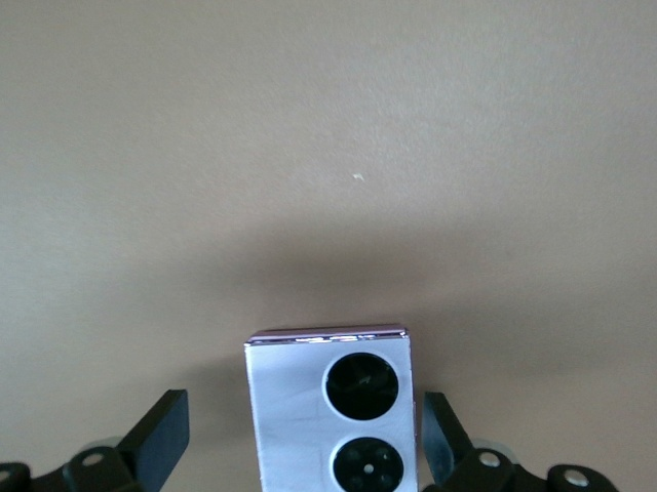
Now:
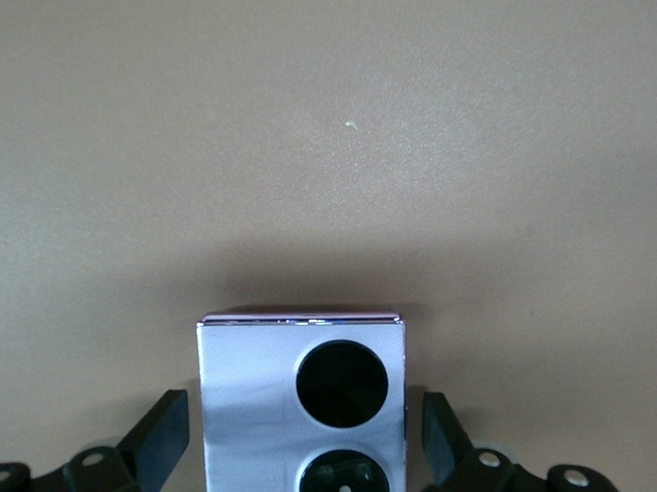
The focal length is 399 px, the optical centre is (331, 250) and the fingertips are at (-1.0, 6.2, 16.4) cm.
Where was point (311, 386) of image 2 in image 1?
[338, 389]
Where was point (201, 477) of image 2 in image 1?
[255, 461]
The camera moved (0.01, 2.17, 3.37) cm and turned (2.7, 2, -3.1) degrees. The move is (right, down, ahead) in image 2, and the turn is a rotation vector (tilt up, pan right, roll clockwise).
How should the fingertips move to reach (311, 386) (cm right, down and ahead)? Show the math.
In image 1: (338, 389)
Lens distortion: small
Without the rotation = (338, 389) rotated by (-2.7, -2, 3.1) degrees = (316, 410)
Disparity in y = 410 − 386 = 24 px
Pixels from centre = 410 − 250 = 160 px
Depth = (focal length × move down − pixels from centre × move ahead) / disparity = (399 × 2.17 − 160 × 3.37) / 24 = (865.83 − 539.2) / 24 = 326.63 / 24 = 13.6 cm
Right of the camera = (x − centre x) × depth / focal length = (311 − 331) × 13.6 / 399 = -0.7 cm
Down from the camera = (y − centre y) × depth / focal length = (386 − 250) × 13.6 / 399 = 4.6 cm
From the fingertips = (right, down, depth) − fingertips = (-0.7, 4.6, 13.6) − (-1.0, 6.2, 16.4) = (0.3, -1.6, -2.8) cm
Between the fingers? maybe
